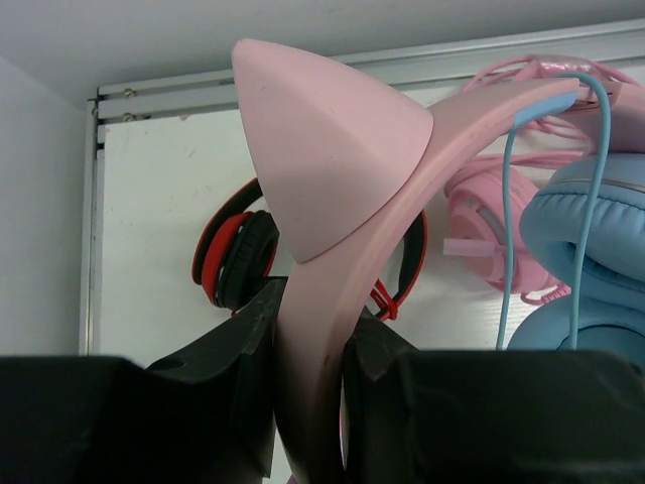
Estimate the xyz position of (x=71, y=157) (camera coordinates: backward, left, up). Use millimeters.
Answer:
(-504, 329, 116)

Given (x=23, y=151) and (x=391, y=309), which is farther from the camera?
(x=23, y=151)

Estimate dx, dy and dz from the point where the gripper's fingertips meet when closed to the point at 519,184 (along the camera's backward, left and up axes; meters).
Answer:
(-0.123, -0.141, 0.060)

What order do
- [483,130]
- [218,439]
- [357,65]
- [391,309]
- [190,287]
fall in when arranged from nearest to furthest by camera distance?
[218,439], [483,130], [391,309], [190,287], [357,65]

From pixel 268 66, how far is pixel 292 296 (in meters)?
0.06

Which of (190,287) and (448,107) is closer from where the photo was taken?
(448,107)

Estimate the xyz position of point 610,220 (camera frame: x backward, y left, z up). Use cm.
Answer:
(-13.2, -9.6, 0.9)

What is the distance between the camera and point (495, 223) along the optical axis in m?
0.27

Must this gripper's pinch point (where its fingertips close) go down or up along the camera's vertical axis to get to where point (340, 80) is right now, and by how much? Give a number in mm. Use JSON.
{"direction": "up", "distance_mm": 55}

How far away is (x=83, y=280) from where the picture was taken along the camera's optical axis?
1.409ft

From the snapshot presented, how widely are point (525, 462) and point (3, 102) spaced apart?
0.56 meters

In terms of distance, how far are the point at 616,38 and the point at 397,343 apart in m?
0.47

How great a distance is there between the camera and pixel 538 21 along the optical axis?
1.310ft

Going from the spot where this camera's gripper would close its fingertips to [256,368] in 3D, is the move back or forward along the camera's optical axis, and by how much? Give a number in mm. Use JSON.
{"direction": "back", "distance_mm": 60}

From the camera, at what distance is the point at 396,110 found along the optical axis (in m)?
0.09

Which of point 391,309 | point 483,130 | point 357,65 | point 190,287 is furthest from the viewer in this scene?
point 357,65

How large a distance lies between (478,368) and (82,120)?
24.53 inches

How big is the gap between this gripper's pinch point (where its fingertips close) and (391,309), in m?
0.18

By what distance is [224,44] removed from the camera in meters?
0.42

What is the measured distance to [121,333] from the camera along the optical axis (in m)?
0.39

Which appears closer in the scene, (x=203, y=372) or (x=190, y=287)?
(x=203, y=372)

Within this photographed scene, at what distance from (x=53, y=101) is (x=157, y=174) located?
207 millimetres

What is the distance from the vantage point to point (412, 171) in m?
0.08

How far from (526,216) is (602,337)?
0.06m

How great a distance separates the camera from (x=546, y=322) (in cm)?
18.5

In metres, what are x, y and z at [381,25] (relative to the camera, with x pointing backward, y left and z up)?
(-0.400, -0.058, 0.227)

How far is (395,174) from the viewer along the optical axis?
0.08 metres
